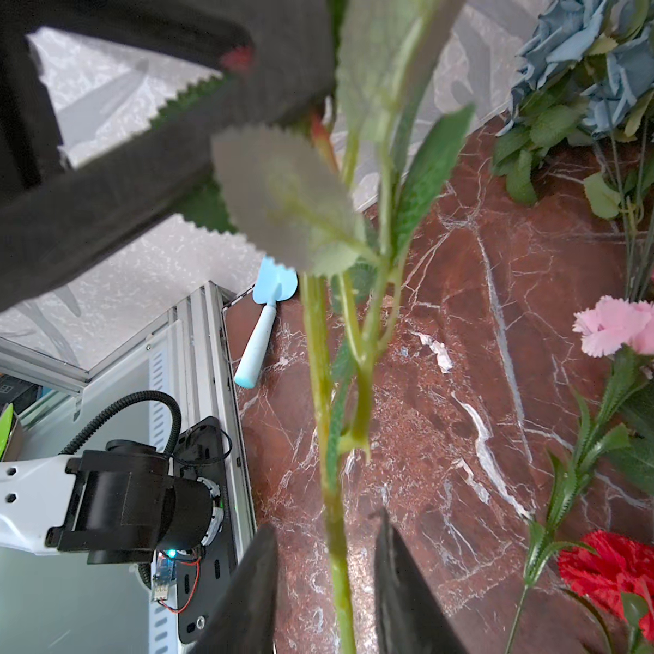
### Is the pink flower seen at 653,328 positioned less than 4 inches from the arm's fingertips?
nope

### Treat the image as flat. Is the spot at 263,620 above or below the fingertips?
below

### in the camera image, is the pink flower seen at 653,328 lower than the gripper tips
nope

